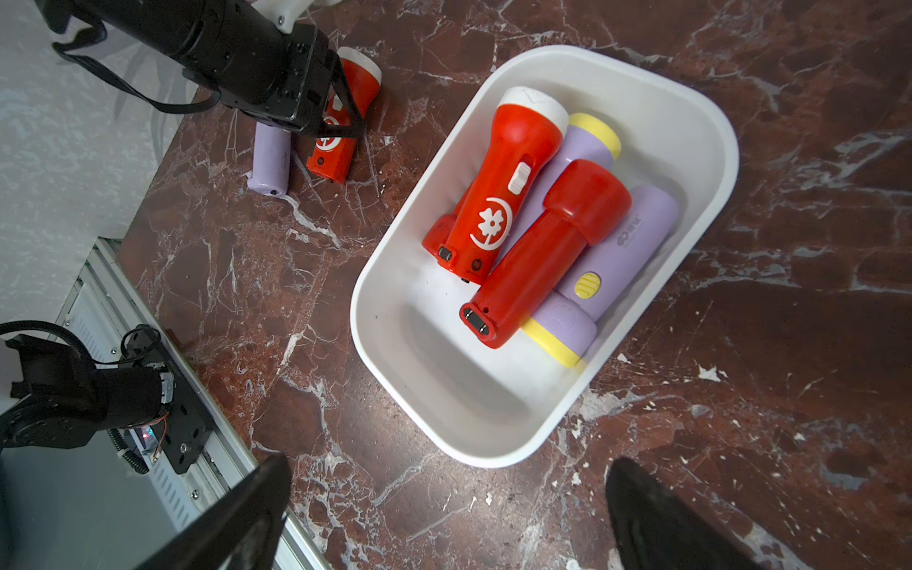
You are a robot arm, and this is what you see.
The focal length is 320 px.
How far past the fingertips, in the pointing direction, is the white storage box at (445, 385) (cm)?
14.2
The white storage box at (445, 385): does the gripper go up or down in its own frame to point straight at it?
down
